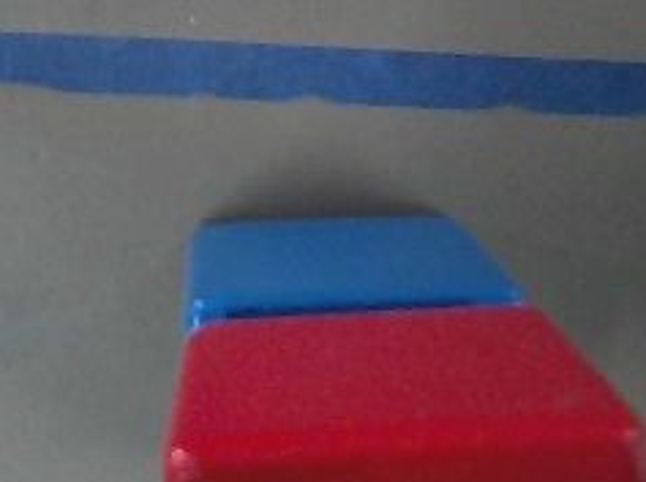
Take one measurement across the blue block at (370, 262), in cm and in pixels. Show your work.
Real size ≈ 4.8 cm
Opposite edges: (187, 279), (486, 252)
Size in the image = √((486 - 187)² + (279 - 252)²) = 300 px
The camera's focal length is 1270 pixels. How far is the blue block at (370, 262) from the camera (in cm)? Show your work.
Distance = focal length × real size / size in the image = 1270 × 4.8 / 300 = 20.3 cm
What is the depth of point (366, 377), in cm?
14.3
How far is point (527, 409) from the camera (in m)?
0.131
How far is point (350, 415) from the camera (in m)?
0.131
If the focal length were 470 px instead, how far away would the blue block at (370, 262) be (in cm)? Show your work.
Distance = focal length × real size / size in the image = 470 × 4.8 / 300 = 7.5 cm
